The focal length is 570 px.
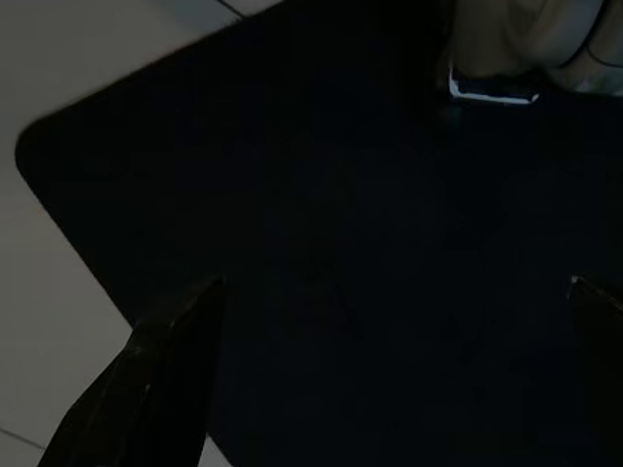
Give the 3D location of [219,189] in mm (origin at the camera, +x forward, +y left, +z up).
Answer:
(488, 77, 37)

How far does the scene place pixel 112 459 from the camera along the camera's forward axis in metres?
0.067

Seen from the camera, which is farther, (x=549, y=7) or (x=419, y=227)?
(x=419, y=227)

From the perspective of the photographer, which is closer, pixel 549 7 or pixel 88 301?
pixel 549 7

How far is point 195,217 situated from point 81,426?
0.431 m

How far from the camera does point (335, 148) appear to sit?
0.476 m

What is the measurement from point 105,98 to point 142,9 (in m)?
0.077

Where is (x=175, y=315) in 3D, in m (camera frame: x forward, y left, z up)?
(0.090, 0.021, -0.013)

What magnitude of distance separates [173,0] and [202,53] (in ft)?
0.152

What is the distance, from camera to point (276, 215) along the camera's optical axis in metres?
0.493

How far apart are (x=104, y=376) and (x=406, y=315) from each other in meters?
0.461

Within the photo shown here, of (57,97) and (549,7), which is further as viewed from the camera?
(57,97)

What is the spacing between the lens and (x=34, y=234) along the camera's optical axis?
1.662 ft

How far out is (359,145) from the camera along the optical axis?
0.474 meters

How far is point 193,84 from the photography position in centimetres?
46.6

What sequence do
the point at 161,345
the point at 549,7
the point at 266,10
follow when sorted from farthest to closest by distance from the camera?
the point at 266,10, the point at 549,7, the point at 161,345

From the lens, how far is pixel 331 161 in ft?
1.572

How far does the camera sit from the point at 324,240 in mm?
499

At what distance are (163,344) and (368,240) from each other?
0.422 m

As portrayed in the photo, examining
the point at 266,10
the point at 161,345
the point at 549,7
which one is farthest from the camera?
the point at 266,10

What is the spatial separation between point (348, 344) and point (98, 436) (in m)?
0.470

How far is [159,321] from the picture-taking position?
0.088m

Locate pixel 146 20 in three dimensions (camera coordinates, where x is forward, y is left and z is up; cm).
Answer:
(46.1, 13.1, 17.0)
